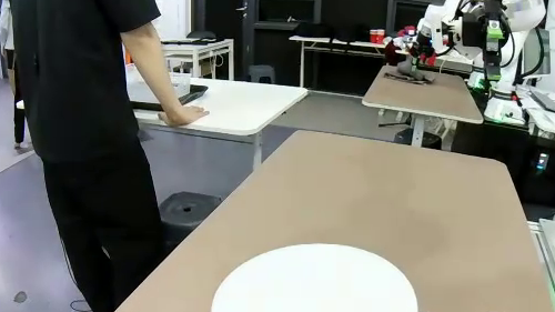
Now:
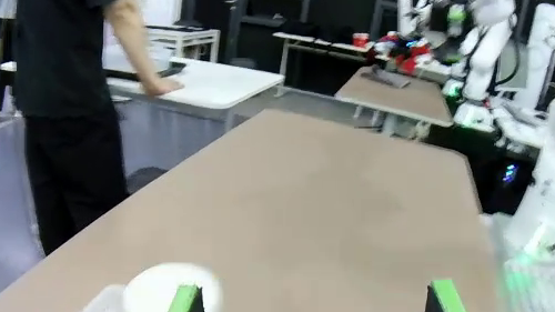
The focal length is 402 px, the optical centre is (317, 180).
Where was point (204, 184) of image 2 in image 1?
[249, 230]
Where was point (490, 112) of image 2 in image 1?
[518, 104]
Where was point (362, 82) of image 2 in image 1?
[386, 83]
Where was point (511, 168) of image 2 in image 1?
[543, 156]
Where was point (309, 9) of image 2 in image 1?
[321, 9]
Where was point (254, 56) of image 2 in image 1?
[272, 61]
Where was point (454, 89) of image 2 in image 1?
[479, 81]
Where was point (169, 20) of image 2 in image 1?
[181, 33]
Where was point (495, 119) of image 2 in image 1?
[524, 110]
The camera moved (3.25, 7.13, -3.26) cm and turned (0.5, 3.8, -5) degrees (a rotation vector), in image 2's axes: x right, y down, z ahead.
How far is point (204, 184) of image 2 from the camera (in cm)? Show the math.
Same point in image 1: (249, 230)
Lens distortion: small
With the camera's turn undone = (249, 230) rotated by (-0.5, -3.8, 5) degrees = (217, 227)
Disparity in y = 227 − 184 = 43 px
Pixels from centre = 227 − 180 = 47 px
Depth = (focal length × move down − pixels from centre × move ahead) ÷ disparity = (402 × 7.13 − 47 × (-3.26)) ÷ 43 = (2866.26 − (-153.22)) ÷ 43 = 3019.48 ÷ 43 = 70.2 cm
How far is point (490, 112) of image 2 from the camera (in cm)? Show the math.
Same point in image 1: (518, 104)
Lens distortion: too large to triangulate
Depth ≈ 196.9 cm
